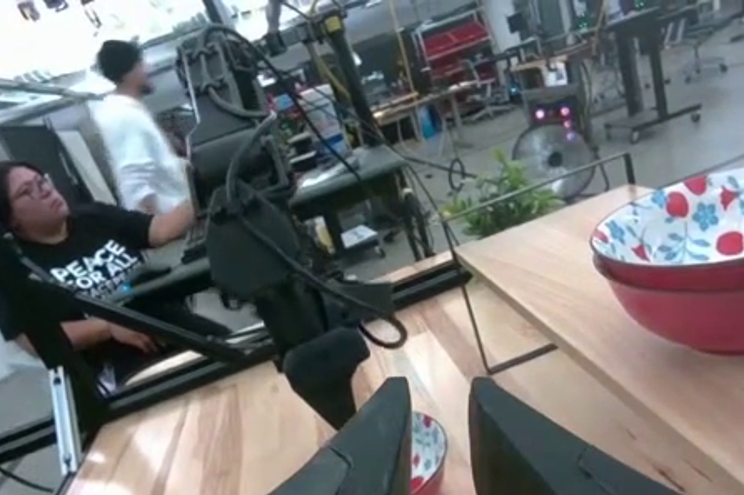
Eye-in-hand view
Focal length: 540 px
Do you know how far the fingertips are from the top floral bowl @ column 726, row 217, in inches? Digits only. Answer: 10.7
